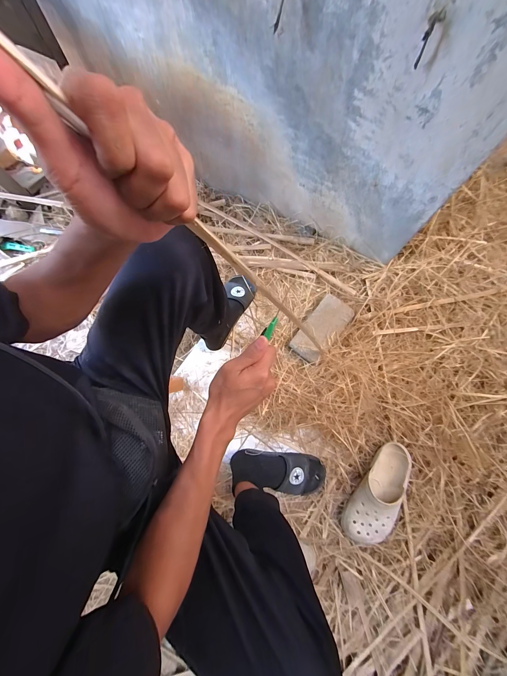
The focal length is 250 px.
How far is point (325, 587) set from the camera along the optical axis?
64.1cm

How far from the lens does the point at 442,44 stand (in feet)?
1.263

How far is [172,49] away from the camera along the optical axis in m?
0.652

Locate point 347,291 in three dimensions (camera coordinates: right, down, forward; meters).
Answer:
(0.311, -0.155, 0.825)

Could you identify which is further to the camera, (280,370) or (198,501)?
(280,370)

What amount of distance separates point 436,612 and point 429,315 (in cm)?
75.1

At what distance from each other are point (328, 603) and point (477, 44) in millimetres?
1153

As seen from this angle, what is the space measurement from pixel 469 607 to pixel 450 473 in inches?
12.60

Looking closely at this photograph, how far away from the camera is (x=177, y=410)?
769 millimetres

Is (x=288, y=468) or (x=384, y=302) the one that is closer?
(x=288, y=468)

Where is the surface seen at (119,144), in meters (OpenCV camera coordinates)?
(-0.063, -0.090, 0.116)

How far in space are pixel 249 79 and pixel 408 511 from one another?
1144mm

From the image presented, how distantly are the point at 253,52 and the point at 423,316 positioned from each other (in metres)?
0.815

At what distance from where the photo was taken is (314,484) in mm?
695

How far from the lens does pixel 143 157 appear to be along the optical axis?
0.408ft

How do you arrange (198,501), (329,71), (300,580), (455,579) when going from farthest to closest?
(455,579) → (329,71) → (300,580) → (198,501)

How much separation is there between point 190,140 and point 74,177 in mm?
956

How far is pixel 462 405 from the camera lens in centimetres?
68.3

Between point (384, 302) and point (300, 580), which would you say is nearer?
point (300, 580)

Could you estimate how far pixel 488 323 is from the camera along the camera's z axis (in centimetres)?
75.7

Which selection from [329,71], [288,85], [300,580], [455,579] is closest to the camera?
[300,580]

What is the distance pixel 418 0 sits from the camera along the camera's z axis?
1.200 ft

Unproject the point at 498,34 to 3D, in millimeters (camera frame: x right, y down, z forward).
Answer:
(348, -430, 352)
